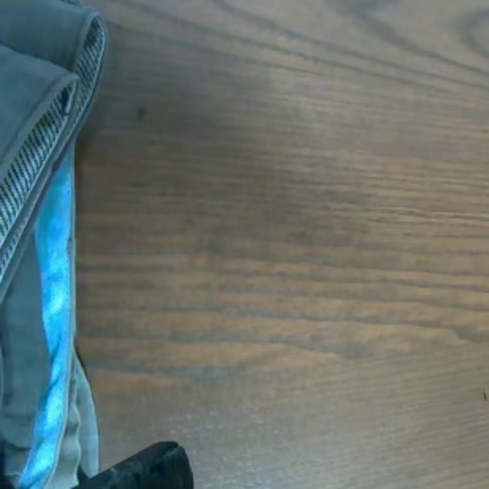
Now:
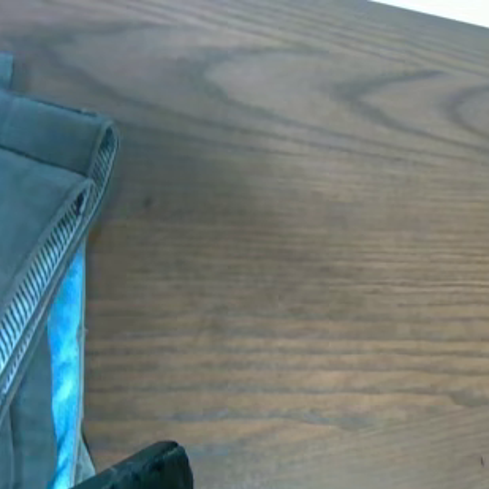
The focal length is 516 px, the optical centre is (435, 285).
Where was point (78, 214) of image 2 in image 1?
[63, 114]
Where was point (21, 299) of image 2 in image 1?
[4, 201]
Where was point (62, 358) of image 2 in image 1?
[52, 269]
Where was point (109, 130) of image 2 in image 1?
[96, 23]
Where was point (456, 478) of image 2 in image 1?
[458, 412]
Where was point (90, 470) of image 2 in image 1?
[86, 387]
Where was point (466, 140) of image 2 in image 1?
[480, 65]
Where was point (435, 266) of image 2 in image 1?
[444, 197]
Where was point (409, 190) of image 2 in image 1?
[418, 115]
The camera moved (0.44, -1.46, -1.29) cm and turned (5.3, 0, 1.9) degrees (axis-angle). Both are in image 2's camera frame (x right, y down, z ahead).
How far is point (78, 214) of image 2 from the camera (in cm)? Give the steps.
In image 1: (63, 114)
Lens distortion: too large to triangulate
Estimated depth ≈ 23.6 cm
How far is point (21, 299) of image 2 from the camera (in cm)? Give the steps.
In image 1: (4, 201)
Lens distortion: too large to triangulate
Estimated depth ≈ 21.2 cm
